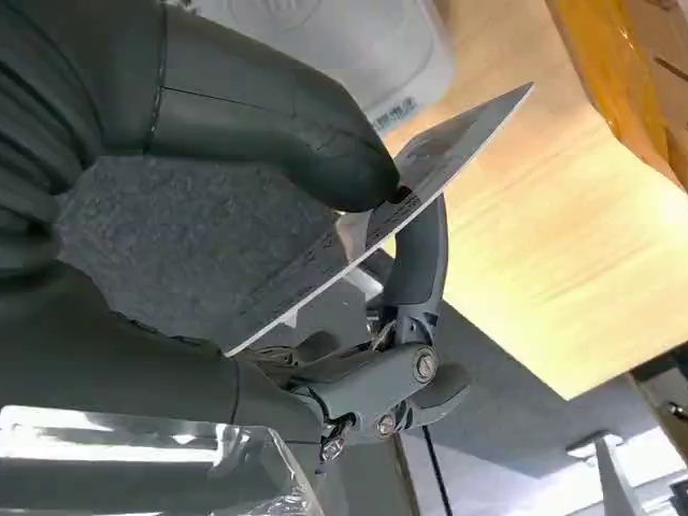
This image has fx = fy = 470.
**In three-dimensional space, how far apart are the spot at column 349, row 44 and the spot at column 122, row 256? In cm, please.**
The distance separating the spot at column 349, row 44 and the spot at column 122, row 256 is roughly 119.0 centimetres.

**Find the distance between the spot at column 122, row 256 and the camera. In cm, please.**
From the lens, the spot at column 122, row 256 is about 121.4 centimetres away.

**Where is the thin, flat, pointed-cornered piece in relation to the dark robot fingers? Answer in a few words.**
Held between the fingers

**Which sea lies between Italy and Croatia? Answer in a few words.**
The Adriatic Sea

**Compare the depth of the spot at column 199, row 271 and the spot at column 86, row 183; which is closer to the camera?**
Comparing how far the spot at column 199, row 271 and the spot at column 86, row 183 are from the camera, the nearer is the spot at column 86, row 183.

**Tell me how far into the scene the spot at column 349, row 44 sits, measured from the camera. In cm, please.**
The camera is separated from the spot at column 349, row 44 by 16.8 centimetres.

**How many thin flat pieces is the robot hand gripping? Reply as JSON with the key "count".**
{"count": 1}

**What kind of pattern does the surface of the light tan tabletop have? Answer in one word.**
Woodgrain

